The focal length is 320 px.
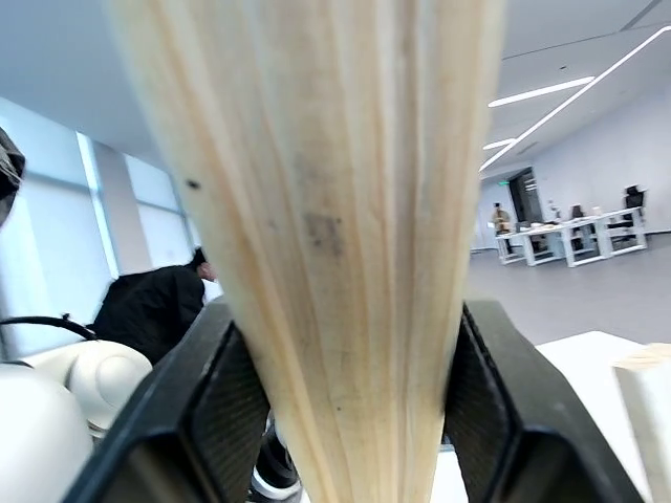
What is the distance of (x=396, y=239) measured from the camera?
0.178 feet

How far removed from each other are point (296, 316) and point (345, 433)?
35 millimetres

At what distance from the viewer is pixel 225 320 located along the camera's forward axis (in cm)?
6.8

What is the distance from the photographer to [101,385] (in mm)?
229

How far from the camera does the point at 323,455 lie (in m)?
0.082

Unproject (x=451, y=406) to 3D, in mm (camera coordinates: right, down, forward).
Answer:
(25, 33, 76)

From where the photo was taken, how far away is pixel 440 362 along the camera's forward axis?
0.068 m

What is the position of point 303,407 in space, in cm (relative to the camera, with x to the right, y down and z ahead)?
(-1.0, 3.2, 7.3)

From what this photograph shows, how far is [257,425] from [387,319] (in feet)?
0.144

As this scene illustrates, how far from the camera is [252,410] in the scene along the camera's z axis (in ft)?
0.239

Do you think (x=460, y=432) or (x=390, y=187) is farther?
(x=460, y=432)

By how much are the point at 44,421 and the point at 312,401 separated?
0.635 feet

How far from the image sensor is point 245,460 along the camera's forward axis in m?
0.071

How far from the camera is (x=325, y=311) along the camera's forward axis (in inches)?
2.33

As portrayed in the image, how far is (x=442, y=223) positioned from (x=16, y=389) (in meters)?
0.239

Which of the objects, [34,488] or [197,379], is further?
[34,488]

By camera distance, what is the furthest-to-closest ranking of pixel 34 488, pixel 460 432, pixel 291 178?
1. pixel 34 488
2. pixel 460 432
3. pixel 291 178

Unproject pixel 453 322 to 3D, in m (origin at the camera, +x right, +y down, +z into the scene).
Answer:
(0.021, 0.011, 0.064)

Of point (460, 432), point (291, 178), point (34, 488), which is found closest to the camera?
point (291, 178)

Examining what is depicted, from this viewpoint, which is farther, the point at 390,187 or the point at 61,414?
the point at 61,414

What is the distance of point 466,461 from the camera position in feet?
0.223

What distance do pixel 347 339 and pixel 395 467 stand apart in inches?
1.84

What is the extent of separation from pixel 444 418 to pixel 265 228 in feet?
0.223
